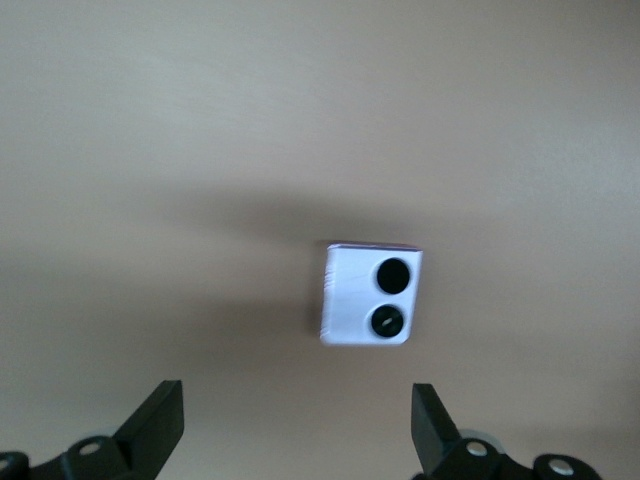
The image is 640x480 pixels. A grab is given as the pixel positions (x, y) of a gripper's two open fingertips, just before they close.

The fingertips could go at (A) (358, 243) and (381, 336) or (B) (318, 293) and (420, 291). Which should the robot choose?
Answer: B

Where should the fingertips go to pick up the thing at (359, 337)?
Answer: [[318, 296], [420, 290]]

